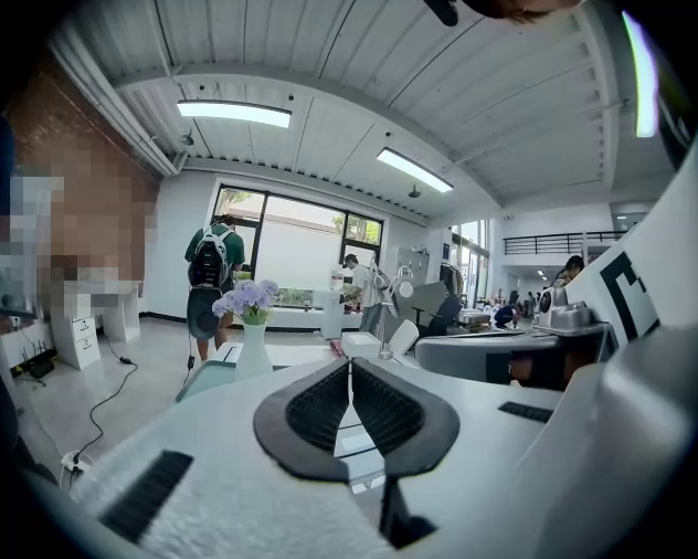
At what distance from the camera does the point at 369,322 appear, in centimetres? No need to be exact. 223 centimetres.
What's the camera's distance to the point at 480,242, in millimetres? 4943 millimetres.
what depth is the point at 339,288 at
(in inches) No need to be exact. 114 inches.
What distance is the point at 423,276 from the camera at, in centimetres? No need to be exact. 346 centimetres.
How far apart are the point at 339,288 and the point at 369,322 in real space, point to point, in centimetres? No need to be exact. 90 centimetres.
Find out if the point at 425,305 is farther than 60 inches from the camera Yep.
